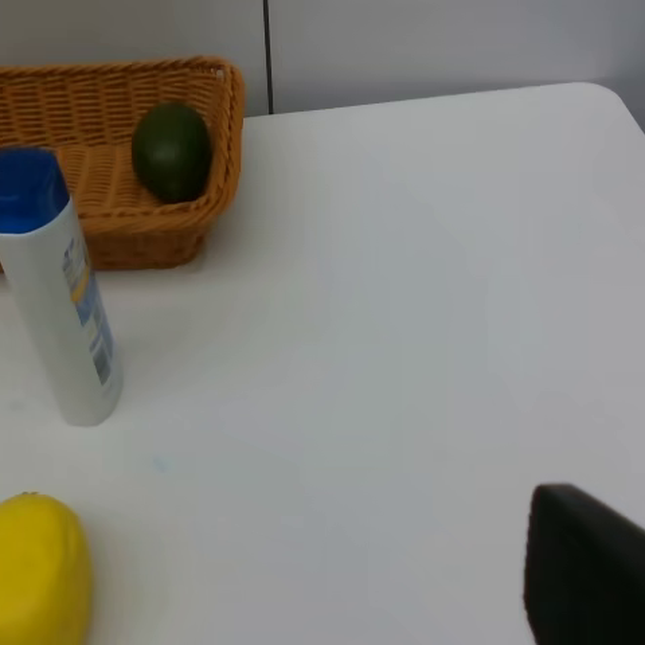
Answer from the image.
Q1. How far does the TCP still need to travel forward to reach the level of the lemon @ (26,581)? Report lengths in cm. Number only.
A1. 18.5

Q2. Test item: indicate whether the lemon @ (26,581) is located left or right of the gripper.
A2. left

